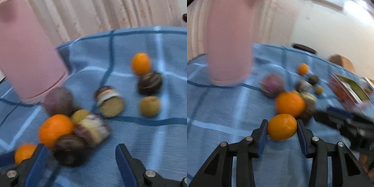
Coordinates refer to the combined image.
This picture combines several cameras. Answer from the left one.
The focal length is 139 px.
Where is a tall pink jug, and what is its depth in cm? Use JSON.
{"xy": [21, 51], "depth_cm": 22.7}
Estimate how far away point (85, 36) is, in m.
0.317
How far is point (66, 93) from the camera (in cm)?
19.9
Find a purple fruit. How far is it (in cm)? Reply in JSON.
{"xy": [58, 100], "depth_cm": 19.1}
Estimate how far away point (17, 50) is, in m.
0.222
